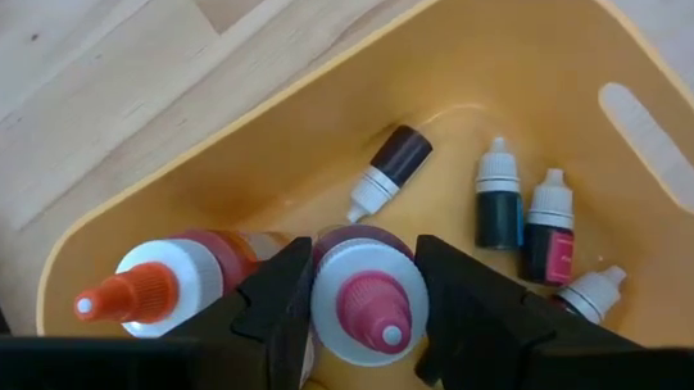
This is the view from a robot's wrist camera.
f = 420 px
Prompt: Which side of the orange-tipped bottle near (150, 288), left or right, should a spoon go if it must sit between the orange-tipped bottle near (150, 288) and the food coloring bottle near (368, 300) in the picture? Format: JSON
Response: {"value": "right"}

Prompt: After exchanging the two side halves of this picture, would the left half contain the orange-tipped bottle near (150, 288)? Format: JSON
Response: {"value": "no"}

